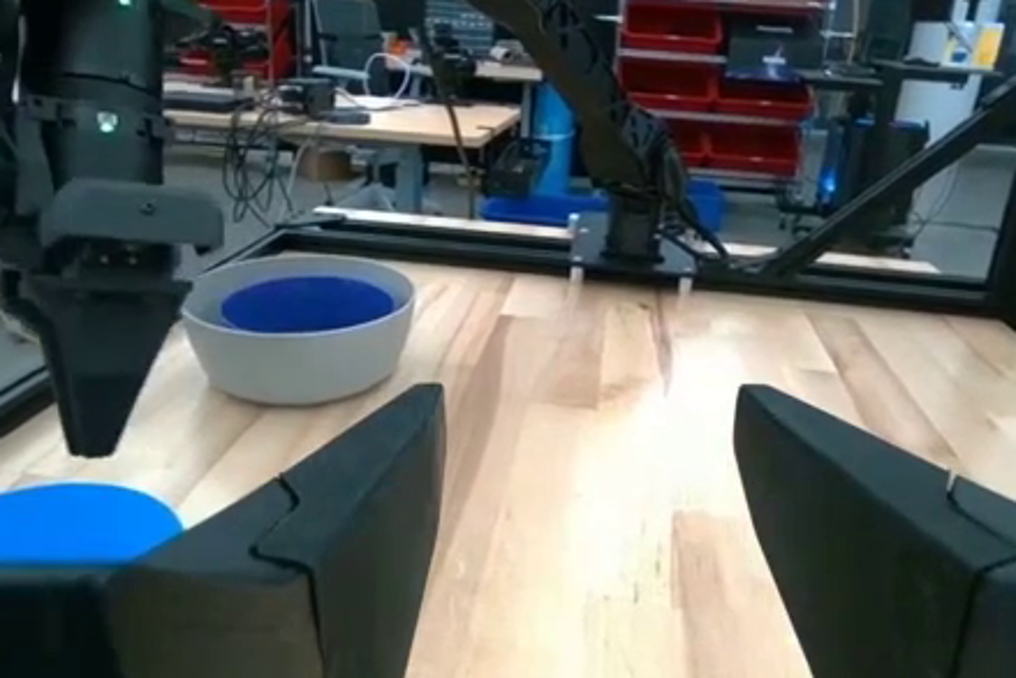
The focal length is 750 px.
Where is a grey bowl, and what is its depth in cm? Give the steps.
Location: (281, 369)
Opposite edges: (186, 330), (408, 330)
Size in the image = 408 - 186 = 222 px
Real size ~ 13.8 cm
Distance from the camera = focal length * real size / size in the image = 750 * 13.8 / 222 = 46.6 cm
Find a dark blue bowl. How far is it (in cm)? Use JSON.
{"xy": [313, 301], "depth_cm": 56.2}
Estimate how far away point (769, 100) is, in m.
4.085
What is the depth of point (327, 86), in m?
2.349
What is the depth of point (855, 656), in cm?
7.6
